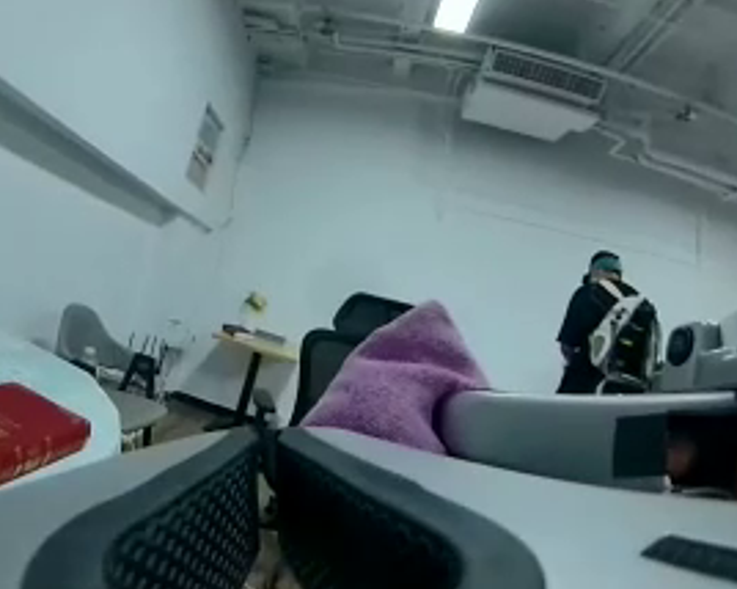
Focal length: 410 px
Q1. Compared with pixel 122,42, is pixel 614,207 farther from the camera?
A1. yes

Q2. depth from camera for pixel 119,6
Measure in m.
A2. 1.20 m

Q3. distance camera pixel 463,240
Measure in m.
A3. 3.38 m

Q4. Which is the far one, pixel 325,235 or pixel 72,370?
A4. pixel 325,235

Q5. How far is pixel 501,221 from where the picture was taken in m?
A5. 3.43 m

